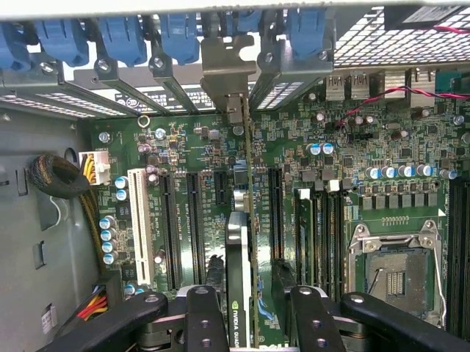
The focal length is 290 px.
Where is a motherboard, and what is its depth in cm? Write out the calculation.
Location: (336, 194)
Edge pixels: (101, 235), (449, 200)
Span in pixels = sqrt((449 - 101)^2 + (235 - 200)^2) = 350 px
Real span: about 27.2 cm
Distance = focal length * real span / span in pixels = 290 * 27.2 / 350 = 22.5 cm
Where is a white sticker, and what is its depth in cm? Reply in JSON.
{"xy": [428, 14], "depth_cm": 7.9}
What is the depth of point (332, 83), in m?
0.200
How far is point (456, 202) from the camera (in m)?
0.227
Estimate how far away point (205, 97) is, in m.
0.165
